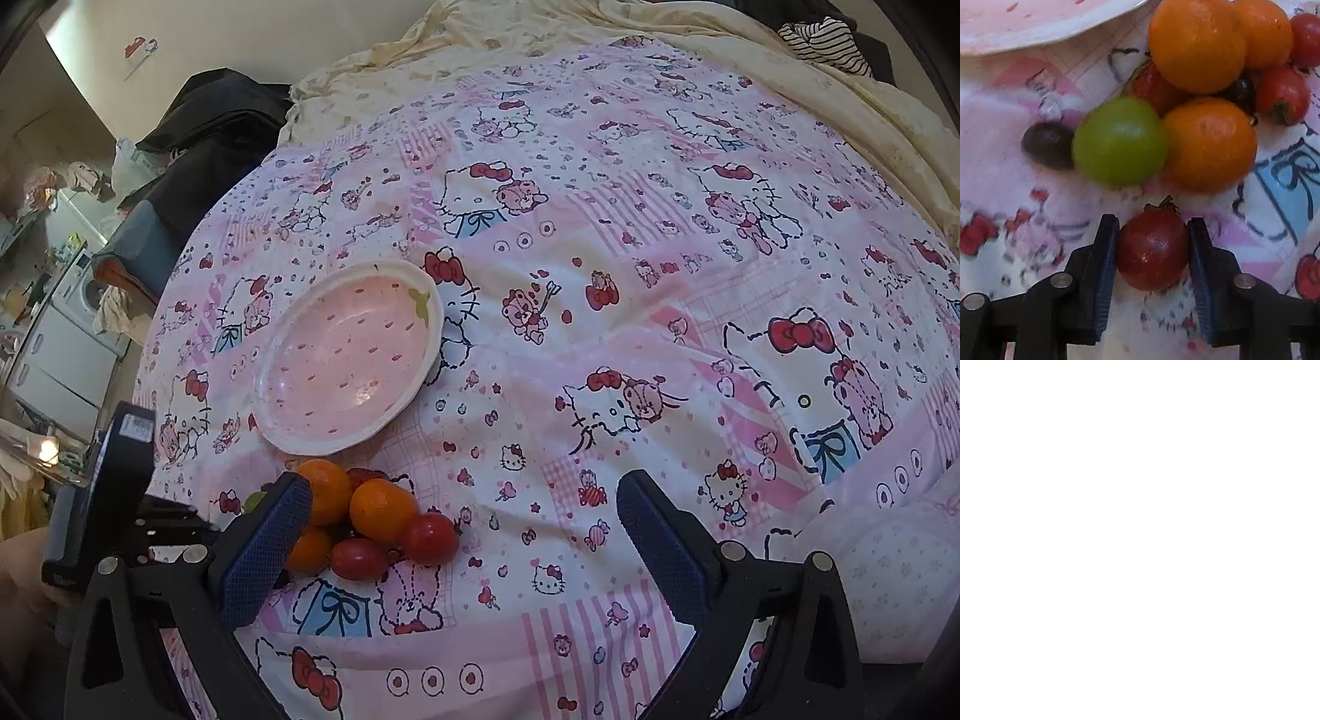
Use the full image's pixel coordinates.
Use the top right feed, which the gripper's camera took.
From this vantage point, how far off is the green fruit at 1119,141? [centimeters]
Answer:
Maybe 9.3 cm.
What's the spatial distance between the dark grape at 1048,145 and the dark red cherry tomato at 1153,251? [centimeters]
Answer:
About 6.1 cm.
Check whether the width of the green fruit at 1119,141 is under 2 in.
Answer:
Yes.
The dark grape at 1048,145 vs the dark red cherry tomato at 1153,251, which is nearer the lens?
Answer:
The dark red cherry tomato.
